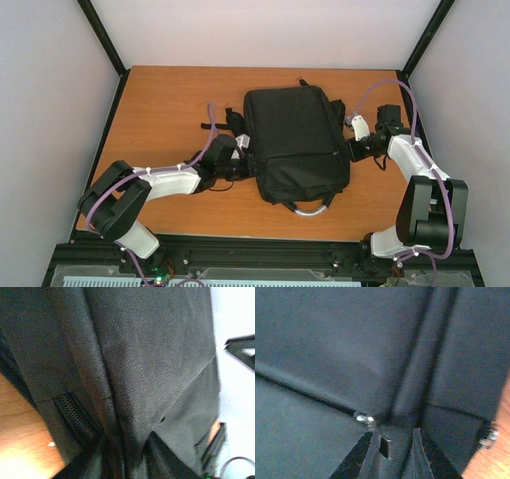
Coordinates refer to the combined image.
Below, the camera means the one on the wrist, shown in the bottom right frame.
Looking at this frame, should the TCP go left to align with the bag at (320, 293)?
Yes
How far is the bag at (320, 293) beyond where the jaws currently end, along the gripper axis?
Roughly 6.2 cm ahead of the tips.
